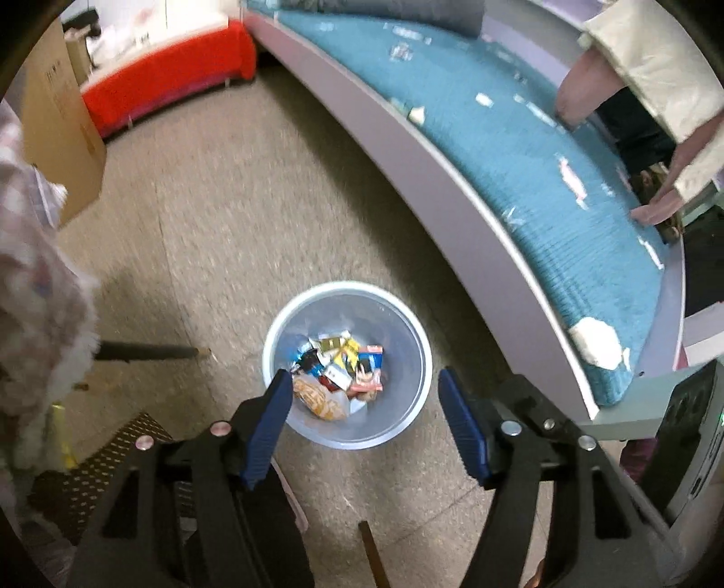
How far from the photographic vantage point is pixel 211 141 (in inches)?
30.83

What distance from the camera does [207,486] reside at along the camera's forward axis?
48 mm

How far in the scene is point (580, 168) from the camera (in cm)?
45.4

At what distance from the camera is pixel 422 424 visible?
62.9 cm

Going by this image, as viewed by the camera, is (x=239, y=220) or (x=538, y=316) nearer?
(x=538, y=316)

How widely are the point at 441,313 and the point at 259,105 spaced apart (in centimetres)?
108.6

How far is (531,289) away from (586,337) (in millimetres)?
106

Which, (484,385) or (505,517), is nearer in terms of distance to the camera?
(505,517)

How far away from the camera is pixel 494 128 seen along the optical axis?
1.307ft

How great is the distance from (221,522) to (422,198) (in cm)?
48.2

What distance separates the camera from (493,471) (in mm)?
61

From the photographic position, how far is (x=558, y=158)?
0.429 m

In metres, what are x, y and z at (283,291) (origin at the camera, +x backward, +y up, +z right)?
(-0.669, 0.030, -0.199)

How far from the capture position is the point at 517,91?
0.555 metres

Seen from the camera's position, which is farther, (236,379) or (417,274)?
(417,274)

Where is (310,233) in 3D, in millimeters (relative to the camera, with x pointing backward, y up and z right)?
(-734, 190, -147)

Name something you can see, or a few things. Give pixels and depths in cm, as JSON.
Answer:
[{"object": "bin", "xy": [290, 317], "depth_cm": 40.4}, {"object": "bed", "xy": [543, 149], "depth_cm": 42.3}]

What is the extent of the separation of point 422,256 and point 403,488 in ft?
2.053
